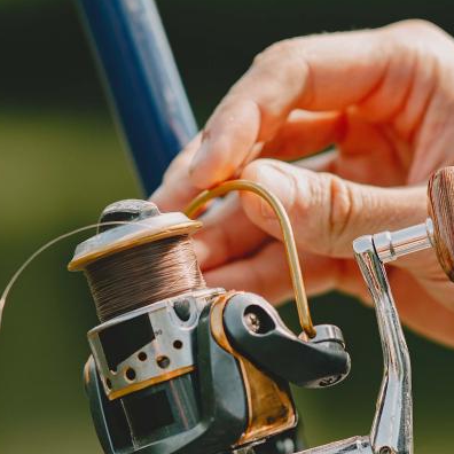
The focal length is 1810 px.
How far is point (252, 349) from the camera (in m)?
0.460
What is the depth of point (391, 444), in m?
0.463
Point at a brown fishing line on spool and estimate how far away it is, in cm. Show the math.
Location: (143, 275)
Edge pixels: (92, 292), (196, 257)
Span in the image = √((196 - 92)² + (292 - 257)²) = 110 px
Real span ≈ 2.8 cm
Distance from the camera = focal length × real span / span in the image = 1810 × 2.8 / 110 = 46.1 cm
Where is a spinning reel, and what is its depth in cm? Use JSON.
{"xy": [241, 384], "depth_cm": 45.9}
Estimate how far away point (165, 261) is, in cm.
47.0
